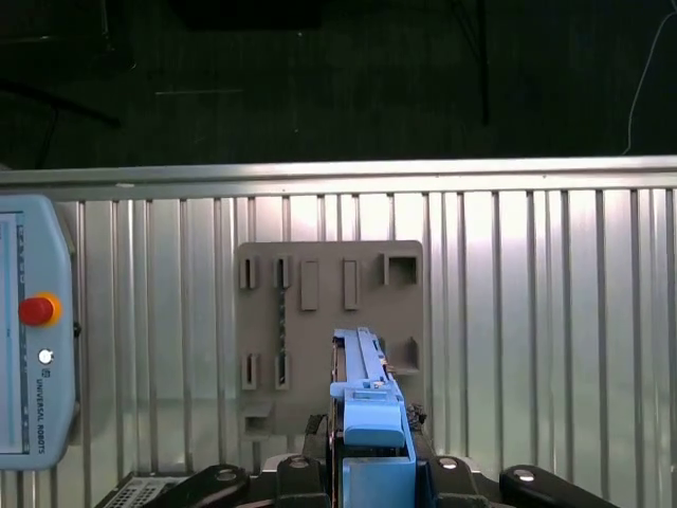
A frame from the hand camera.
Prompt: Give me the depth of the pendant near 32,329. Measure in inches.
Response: The pendant near 32,329 lies at roughly 17.3in from the camera.

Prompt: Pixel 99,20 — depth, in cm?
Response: Seen from the camera, pixel 99,20 lies at a depth of 116.6cm.

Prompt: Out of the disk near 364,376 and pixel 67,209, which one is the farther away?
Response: Of the disk near 364,376 and pixel 67,209, the one sitting further away is pixel 67,209.

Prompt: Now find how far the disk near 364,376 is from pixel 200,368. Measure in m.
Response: Pixel 200,368 and the disk near 364,376 are 0.352m apart.

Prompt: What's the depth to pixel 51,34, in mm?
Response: The distance between the lens and pixel 51,34 is 1166mm.

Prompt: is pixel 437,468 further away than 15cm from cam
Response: no

